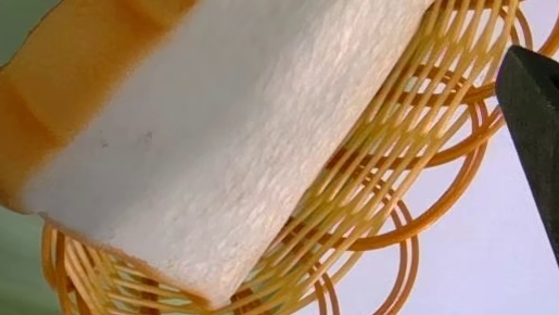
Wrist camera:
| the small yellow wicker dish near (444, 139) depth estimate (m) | 0.21 |
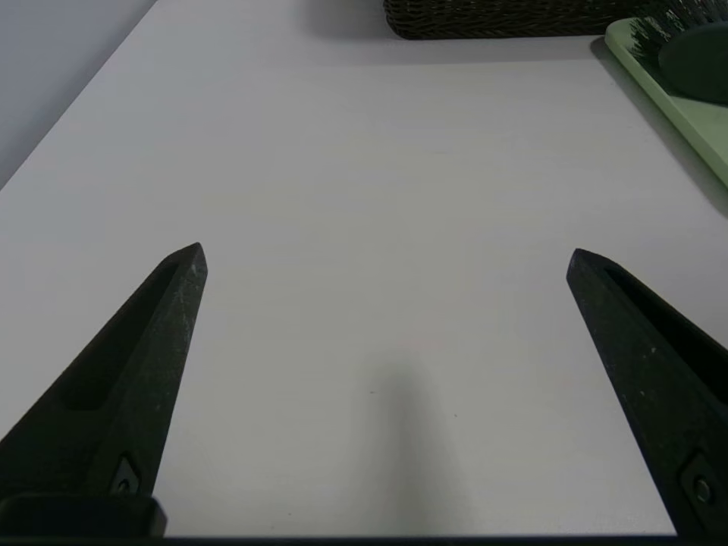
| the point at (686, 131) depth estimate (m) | 0.31 |
